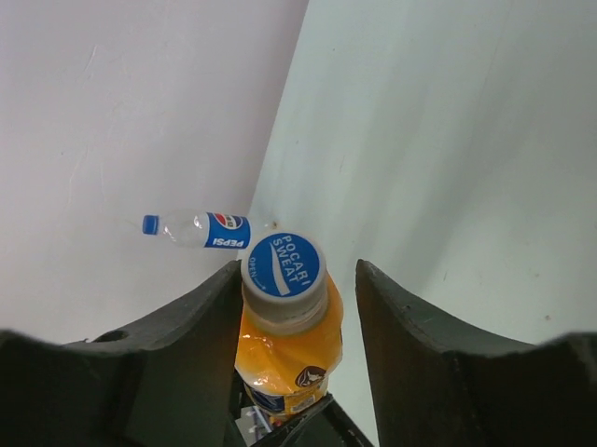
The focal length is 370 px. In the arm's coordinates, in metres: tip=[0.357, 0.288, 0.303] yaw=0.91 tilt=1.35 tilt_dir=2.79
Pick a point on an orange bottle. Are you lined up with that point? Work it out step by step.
Orange bottle: at (289, 351)
Where the gripper would land if lowered vertically: (566, 302)
Gap right in the image: about -0.008 m
Gap up in the image: about -0.033 m
Image right, in the arm's axes = (cos(yaw), sin(yaw)) = (cos(0.91), sin(0.91)) = (0.614, 0.790)
Image up, in the arm's axes = (-sin(yaw), cos(yaw)) = (-0.790, 0.614)
Move = gap right * image right + gap up * image up = -0.008 * (0.614, 0.790) + (-0.033) * (-0.790, 0.614) = (0.021, -0.027) m
New position = tip + move = (0.357, 0.288) + (0.021, -0.027) = (0.378, 0.261) m
Distance to move = sqrt(0.021^2 + (-0.027)^2) = 0.034 m
Lined up (within 0.02 m)? 0.034 >= 0.02, so no
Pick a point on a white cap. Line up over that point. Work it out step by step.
White cap: at (283, 264)
Where the gripper would land if lowered vertically: (566, 302)
Gap right in the image: about 0.012 m (measured parallel to the ground, though from here the point appears left of the landing spot)
Gap up in the image: about -0.004 m
Image right, in the arm's axes = (cos(yaw), sin(yaw)) = (cos(0.91), sin(0.91)) = (0.614, 0.790)
Image up, in the arm's axes = (-sin(yaw), cos(yaw)) = (-0.790, 0.614)
Move = gap right * image right + gap up * image up = 0.012 * (0.614, 0.790) + (-0.004) * (-0.790, 0.614) = (0.011, 0.007) m
New position = tip + move = (0.357, 0.288) + (0.011, 0.007) = (0.368, 0.295) m
Distance to move = sqrt(0.011^2 + 0.007^2) = 0.013 m
Already lined up (within 0.02 m)? 0.013 < 0.02, so yes
